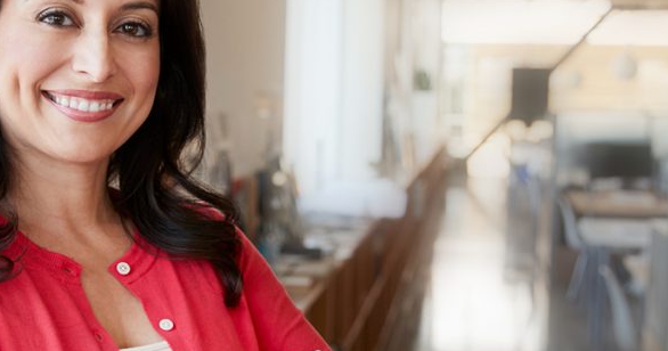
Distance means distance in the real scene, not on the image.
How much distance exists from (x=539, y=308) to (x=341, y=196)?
4.24ft

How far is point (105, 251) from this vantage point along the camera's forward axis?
3.93 feet

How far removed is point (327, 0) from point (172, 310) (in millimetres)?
5737

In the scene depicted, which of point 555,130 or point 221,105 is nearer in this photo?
point 221,105

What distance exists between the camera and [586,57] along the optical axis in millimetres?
3524

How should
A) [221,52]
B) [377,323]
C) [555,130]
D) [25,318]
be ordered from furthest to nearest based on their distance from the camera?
[377,323] > [555,130] > [221,52] > [25,318]

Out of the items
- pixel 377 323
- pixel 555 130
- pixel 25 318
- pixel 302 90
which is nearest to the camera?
pixel 25 318

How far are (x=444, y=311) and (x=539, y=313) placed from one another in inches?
21.2

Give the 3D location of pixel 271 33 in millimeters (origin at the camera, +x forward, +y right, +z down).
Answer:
(4038, -249, -569)

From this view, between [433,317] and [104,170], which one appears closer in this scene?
[104,170]

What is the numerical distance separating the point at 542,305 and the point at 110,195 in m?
3.91

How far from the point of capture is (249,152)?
366 centimetres

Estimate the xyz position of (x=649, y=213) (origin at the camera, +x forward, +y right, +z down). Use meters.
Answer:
(3.51, 1.05, 0.13)

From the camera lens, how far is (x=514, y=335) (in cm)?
472

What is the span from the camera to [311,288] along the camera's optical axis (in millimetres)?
3355

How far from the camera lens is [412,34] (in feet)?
22.1

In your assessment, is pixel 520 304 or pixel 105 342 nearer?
pixel 105 342

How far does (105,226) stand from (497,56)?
8.85 feet

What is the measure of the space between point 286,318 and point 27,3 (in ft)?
1.82

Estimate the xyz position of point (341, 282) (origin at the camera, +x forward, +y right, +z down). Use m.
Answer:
(3.89, 0.03, 0.41)

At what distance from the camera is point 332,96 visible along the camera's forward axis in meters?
6.70

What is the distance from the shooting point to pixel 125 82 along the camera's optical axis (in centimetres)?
111

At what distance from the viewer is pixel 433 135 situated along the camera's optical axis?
16.4ft
